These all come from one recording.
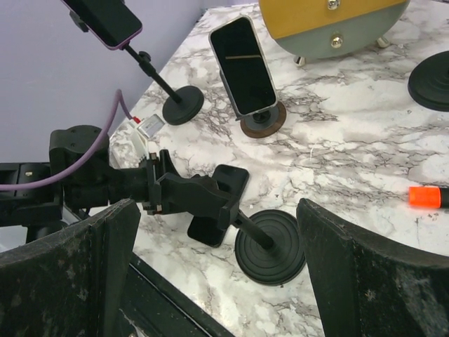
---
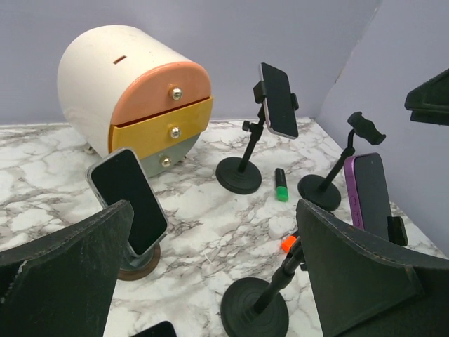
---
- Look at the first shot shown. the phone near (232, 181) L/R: right
